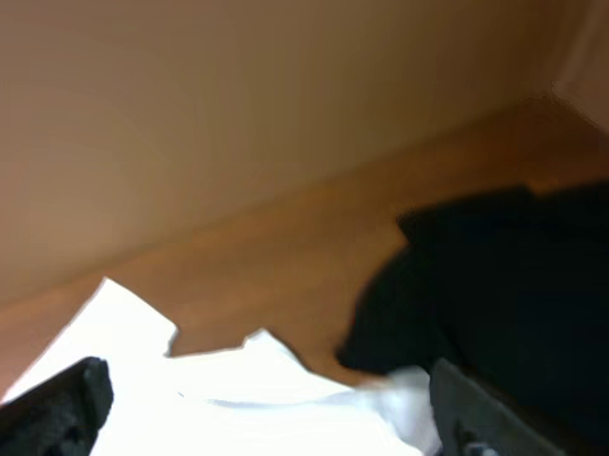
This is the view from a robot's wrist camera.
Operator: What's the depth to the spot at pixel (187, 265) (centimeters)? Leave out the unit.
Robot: 67.8
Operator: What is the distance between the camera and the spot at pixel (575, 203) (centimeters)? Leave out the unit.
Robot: 60.0
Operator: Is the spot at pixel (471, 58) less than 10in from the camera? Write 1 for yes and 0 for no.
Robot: 0
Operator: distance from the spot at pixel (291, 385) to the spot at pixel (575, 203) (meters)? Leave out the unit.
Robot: 0.463
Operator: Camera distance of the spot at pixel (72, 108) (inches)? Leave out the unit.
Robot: 19.1
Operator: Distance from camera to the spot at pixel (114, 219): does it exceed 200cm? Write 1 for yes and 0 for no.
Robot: 0
